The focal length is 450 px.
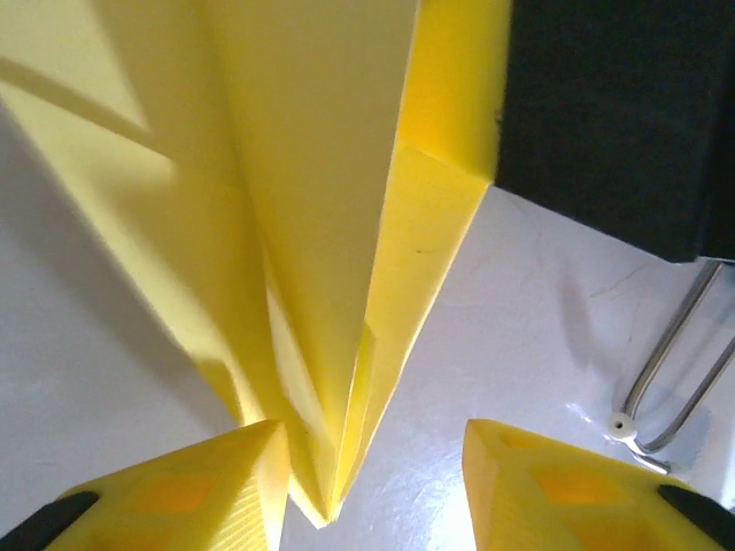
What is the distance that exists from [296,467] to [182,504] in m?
0.068

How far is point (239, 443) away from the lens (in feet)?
0.262

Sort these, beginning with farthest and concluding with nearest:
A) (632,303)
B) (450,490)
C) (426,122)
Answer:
(632,303), (450,490), (426,122)

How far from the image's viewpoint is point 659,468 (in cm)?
23.1

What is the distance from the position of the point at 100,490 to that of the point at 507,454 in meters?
0.062

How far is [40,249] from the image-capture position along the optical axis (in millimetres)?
84

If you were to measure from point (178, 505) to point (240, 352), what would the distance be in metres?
0.050

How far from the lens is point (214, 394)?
111mm

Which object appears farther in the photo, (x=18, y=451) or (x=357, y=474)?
(x=357, y=474)

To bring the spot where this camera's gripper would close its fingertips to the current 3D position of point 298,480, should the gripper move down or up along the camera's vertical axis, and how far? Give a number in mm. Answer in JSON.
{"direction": "down", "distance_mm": 23}

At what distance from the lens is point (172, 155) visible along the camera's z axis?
0.294ft

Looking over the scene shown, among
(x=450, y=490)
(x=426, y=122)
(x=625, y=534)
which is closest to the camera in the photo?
(x=625, y=534)

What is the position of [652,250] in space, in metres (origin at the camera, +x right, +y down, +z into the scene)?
(0.044, -0.004, 0.069)

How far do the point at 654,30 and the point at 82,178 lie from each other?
9.6cm

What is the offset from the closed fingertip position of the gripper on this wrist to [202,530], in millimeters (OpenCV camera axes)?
(-22, -3, -38)

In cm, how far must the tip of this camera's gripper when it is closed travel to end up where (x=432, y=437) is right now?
7.0

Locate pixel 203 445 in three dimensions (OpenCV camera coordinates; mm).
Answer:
(-29, 30, 78)

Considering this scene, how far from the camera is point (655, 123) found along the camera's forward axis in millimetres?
64

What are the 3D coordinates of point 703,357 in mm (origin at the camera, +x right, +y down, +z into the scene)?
(184, 45, 245)

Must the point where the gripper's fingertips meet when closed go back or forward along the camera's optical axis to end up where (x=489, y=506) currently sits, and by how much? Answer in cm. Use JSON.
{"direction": "back", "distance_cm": 1.8}

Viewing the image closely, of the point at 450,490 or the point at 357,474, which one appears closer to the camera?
the point at 357,474

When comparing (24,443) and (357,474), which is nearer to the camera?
(24,443)

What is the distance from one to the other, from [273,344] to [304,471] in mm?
40

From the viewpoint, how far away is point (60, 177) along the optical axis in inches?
3.23

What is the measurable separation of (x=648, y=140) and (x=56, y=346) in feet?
0.367

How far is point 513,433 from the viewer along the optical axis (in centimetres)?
8.3

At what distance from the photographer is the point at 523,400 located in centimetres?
17.6
